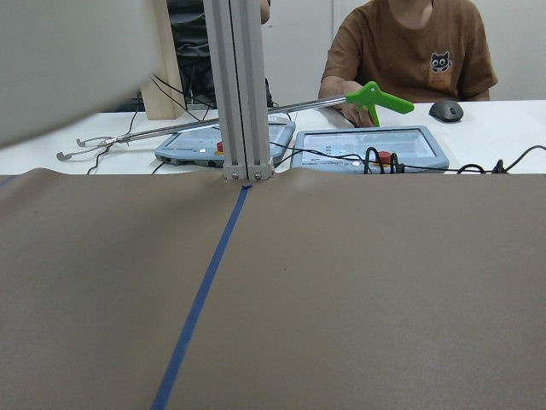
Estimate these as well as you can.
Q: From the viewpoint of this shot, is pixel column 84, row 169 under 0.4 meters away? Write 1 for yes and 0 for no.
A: 0
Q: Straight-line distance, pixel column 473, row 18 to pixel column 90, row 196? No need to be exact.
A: 1.26 meters
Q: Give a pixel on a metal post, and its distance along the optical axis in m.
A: column 239, row 84, 0.49 meters
